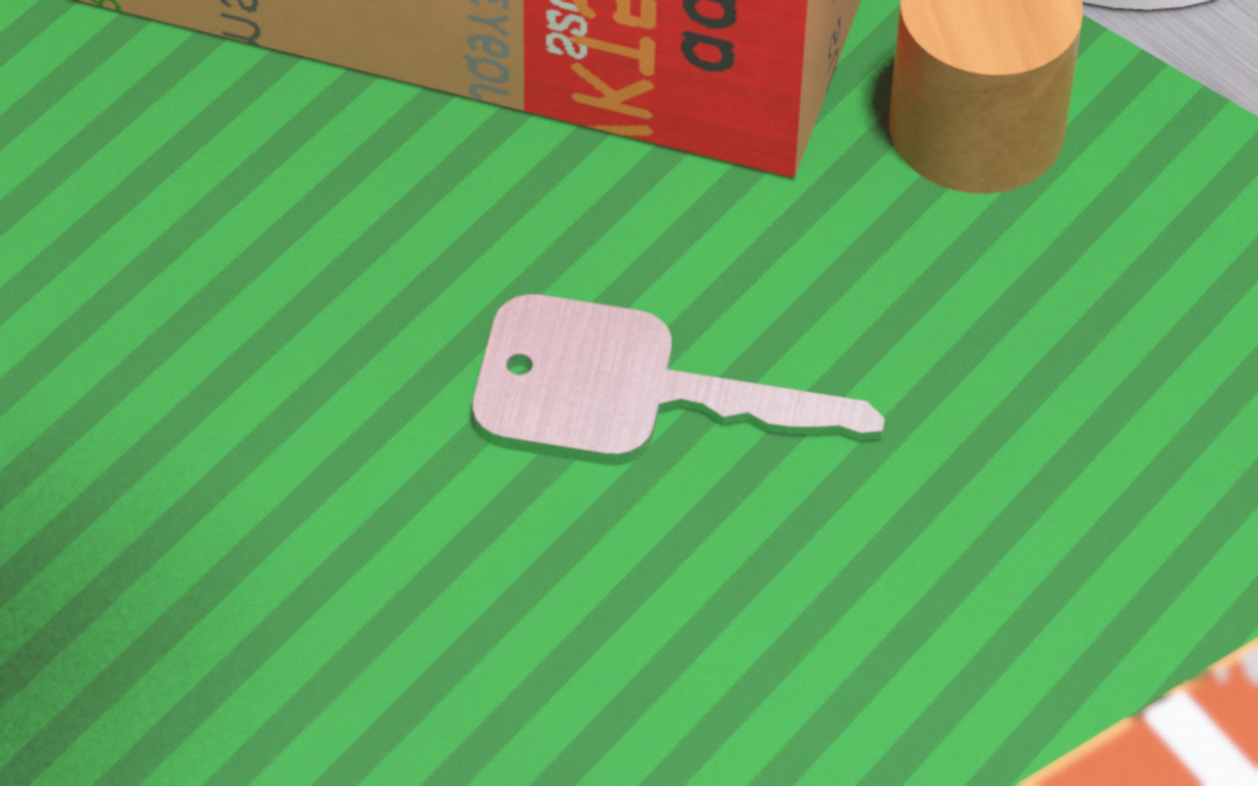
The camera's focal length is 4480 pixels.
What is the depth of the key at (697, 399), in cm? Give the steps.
Real span: about 5.9 cm
Edges: (483, 365), (881, 429)
Span in pixels = sqrt((881 - 483)^2 + (429 - 365)^2) = 403 px
Distance from the camera = focal length * real span / span in pixels = 4480 * 5.9 / 403 = 65.6 cm
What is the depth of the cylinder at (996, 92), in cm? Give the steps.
Real span: about 2.7 cm
Edges: (893, 83), (1069, 100)
Span in pixels = sqrt((1069 - 893)^2 + (100 - 83)^2) = 177 px
Distance from the camera = focal length * real span / span in pixels = 4480 * 2.7 / 177 = 68.3 cm
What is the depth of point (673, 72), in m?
0.67
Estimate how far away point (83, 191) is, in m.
0.68
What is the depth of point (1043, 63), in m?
0.66
